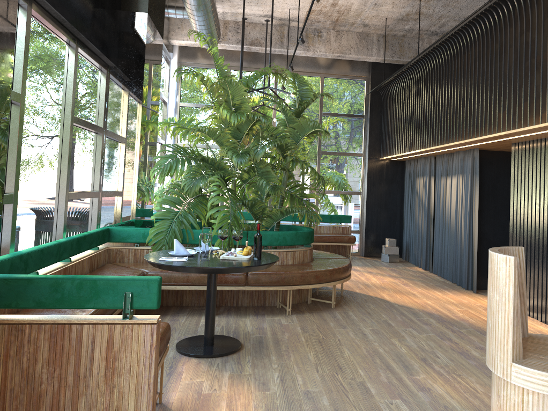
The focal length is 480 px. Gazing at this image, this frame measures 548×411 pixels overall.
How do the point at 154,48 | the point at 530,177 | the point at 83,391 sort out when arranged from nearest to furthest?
1. the point at 83,391
2. the point at 530,177
3. the point at 154,48

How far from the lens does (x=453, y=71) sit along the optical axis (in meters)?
6.25

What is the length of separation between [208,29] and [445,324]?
490 centimetres

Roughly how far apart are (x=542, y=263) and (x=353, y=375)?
2.87 m

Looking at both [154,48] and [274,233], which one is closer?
[274,233]

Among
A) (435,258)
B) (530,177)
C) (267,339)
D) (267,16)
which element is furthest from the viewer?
(267,16)

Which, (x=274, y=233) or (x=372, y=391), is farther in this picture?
(x=274, y=233)

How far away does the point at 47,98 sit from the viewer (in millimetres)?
4041

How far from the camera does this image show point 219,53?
9585 millimetres

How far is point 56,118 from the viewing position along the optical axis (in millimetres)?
4258

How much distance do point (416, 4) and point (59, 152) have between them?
5.88m

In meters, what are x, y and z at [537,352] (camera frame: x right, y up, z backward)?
(1.08, -0.60, -1.92)

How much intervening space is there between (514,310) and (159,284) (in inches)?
68.3

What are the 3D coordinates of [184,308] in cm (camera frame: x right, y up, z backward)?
(-96, -111, -537)

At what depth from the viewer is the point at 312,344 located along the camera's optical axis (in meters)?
4.23

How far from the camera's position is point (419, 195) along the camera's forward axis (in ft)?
28.6

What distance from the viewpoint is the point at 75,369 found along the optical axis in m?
2.58

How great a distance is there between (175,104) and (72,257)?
18.2 ft

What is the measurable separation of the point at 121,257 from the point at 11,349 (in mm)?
2891

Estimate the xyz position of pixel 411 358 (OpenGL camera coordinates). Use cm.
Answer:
(113, -125, -391)

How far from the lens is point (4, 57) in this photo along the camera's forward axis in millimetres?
2427

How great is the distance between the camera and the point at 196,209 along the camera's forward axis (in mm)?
5660
